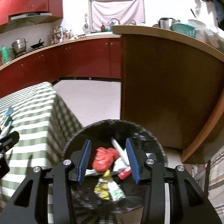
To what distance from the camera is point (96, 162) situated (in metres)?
0.23

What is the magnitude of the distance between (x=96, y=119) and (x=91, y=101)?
31.8 centimetres

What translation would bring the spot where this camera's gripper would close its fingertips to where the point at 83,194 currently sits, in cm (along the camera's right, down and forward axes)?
(-4.5, 10.3, 1.2)

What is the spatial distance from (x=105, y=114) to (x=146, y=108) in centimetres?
62.2

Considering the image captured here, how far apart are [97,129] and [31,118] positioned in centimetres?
17.1

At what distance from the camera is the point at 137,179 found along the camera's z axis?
6.3 cm

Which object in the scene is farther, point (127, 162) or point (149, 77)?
point (149, 77)

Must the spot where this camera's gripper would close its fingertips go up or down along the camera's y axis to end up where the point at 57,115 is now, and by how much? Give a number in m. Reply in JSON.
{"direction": "up", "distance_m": 0.033}

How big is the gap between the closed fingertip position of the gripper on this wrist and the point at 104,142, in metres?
0.18

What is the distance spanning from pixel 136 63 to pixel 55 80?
197.1cm

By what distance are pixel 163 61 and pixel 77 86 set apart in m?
1.53

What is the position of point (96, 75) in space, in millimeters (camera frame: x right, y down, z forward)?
(-259, -613, 1703)

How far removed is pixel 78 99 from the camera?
4.419ft

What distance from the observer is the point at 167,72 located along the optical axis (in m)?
0.40

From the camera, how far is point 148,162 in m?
0.07

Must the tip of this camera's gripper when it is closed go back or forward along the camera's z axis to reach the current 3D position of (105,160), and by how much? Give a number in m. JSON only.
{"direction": "forward", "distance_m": 0.116}

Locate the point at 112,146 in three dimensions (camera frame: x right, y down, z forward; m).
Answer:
(0.000, 0.104, 0.305)

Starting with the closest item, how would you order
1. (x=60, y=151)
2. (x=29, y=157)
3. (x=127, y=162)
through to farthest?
(x=29, y=157) < (x=60, y=151) < (x=127, y=162)

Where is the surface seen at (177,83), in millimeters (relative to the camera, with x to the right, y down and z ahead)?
(303, -135, 410)

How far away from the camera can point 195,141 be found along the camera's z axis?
1.780ft

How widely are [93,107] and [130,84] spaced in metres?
0.79

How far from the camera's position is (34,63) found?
1.19 meters

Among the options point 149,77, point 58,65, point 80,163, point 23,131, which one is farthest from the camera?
point 58,65

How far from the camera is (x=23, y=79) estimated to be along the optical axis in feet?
3.50

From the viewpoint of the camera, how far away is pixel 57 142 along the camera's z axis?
19.8cm

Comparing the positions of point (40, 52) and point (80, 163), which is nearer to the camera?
point (80, 163)
